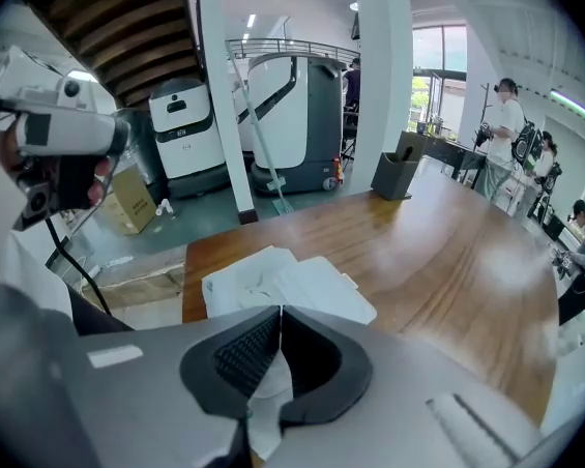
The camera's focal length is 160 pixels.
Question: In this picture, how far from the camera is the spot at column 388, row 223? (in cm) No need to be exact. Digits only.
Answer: 29

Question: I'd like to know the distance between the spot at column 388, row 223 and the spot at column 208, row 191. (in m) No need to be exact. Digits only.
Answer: 1.51

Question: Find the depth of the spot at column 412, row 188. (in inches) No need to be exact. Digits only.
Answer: 16

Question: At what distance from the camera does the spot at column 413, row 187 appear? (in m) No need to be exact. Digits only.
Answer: 0.41

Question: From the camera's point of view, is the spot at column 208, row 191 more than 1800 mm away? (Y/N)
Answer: N

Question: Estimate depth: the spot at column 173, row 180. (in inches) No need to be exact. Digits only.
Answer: 46

